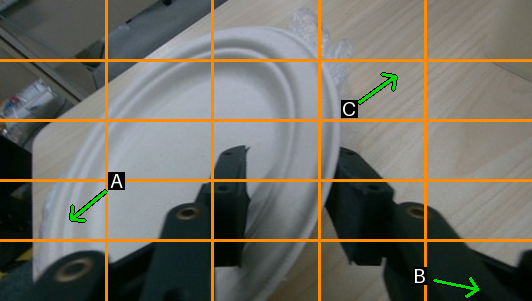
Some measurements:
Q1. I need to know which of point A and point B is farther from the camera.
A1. The farther one is point A.

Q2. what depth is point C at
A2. 21.6 centimeters, roughly.

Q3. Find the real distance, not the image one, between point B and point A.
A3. That's roughly 16.7 centimeters.

